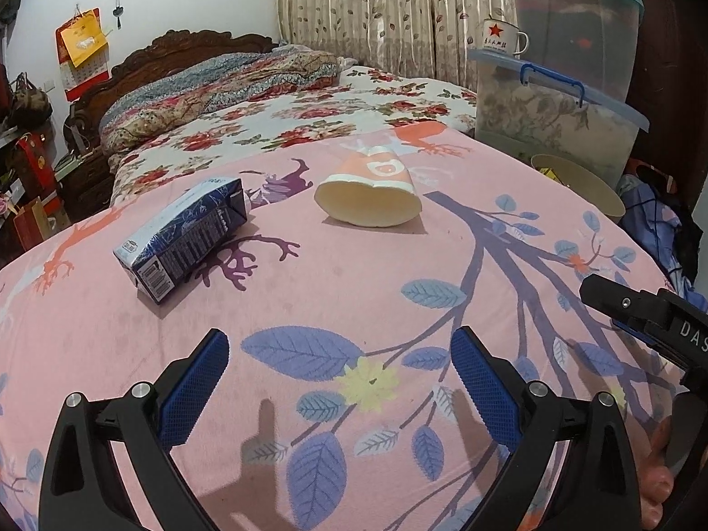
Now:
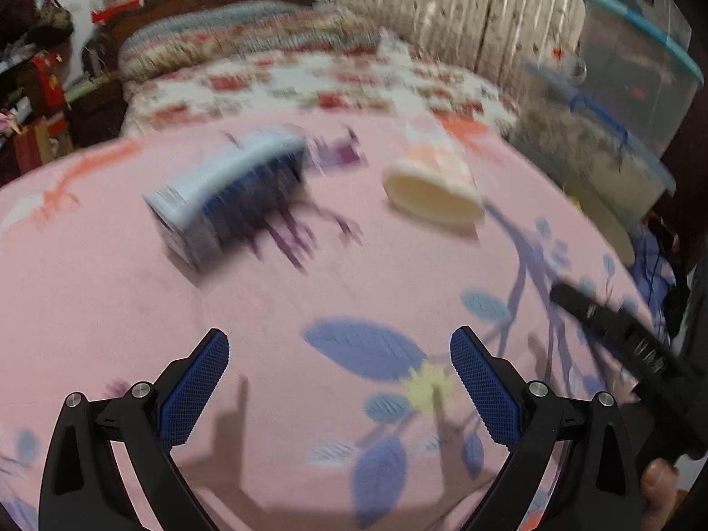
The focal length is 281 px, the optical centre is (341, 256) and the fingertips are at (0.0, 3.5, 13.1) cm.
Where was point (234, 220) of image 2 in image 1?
[185, 258]
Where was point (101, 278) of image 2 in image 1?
[90, 323]
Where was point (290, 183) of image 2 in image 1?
[232, 219]
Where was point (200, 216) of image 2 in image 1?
[153, 258]
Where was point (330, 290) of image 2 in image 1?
[267, 305]
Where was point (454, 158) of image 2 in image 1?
[389, 160]
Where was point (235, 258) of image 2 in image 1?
[191, 291]
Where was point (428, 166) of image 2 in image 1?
[355, 174]
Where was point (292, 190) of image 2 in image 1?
[239, 226]
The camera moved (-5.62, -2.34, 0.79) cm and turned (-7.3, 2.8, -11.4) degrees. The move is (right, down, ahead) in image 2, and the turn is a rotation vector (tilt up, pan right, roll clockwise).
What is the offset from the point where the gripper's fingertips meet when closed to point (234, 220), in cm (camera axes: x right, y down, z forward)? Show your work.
In image 1: (185, 258)
Lens distortion: too large to triangulate
Depth ≈ 17.9 cm
Right of the camera ≈ -7.2 cm
Down from the camera ≈ -2.5 cm
Offset = (right, down, depth) - fingertips = (-7.2, -2.5, 17.9) - (0.0, 3.5, 13.1) = (-7.2, -6.0, 4.8) cm
Would closing now pinch that exact spot? no
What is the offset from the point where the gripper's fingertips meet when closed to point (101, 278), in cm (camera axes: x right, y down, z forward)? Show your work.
In image 1: (90, 323)
Lens distortion: large, but it mostly cancels out here
With the camera's turn undone = (90, 323) rotated by (7.3, -2.8, 11.4) degrees = (62, 235)
Shift in y = 235 - 278 = -43 px
Pixels from centre = 235 - 256 = -21 px
Depth = (focal length · move down - pixels from centre · move ahead) / shift = (281 · (-2.34) - (-21) · 0.79) / (-43) = (-657.54 - (-16.59)) / (-43) = -640.95 / (-43) = 14.9 cm
Right of the camera ≈ -17.7 cm
Down from the camera ≈ 1.6 cm
Offset = (right, down, depth) - fingertips = (-17.7, 1.6, 14.9) - (0.0, 3.5, 13.1) = (-17.7, -1.9, 1.8) cm
Would closing now pinch that exact spot? no
